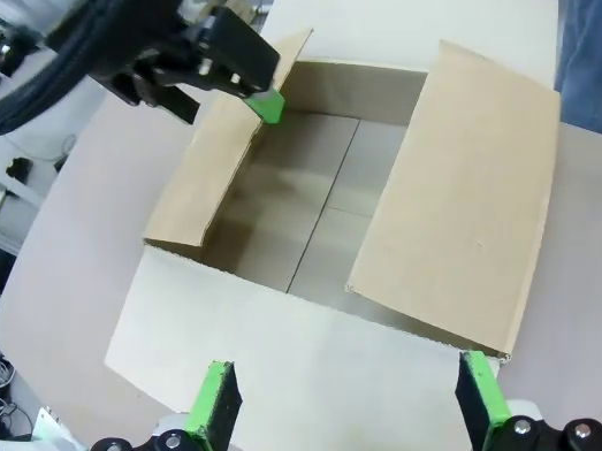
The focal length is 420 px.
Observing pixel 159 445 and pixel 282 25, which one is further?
pixel 282 25

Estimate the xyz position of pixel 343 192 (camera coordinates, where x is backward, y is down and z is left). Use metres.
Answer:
(-0.462, -0.037, -0.047)

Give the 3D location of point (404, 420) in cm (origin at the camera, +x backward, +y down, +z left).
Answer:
(-25.7, 13.4, -7.0)

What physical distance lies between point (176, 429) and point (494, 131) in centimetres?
29.9

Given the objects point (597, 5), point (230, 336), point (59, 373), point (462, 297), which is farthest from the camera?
point (597, 5)

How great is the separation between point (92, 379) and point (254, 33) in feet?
1.562

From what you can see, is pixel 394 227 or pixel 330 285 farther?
pixel 330 285

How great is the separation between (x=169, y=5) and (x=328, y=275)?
0.301m

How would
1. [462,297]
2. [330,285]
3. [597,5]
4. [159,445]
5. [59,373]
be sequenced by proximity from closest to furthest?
[159,445], [462,297], [330,285], [59,373], [597,5]

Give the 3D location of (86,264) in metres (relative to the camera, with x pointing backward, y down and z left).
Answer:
(-0.567, 0.054, 0.323)

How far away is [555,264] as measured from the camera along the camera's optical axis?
0.353m

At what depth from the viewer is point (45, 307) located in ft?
1.862

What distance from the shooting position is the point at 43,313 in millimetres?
565

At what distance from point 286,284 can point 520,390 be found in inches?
10.24

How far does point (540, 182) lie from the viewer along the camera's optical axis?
11.07 inches

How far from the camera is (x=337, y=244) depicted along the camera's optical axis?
1.436 ft

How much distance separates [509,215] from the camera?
27.4 centimetres

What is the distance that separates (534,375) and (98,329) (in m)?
0.527

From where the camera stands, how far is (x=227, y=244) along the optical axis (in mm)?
484

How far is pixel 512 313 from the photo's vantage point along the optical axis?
253mm

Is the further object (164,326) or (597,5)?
(597,5)

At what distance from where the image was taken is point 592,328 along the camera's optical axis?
315 millimetres

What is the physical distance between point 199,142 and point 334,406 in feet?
0.950
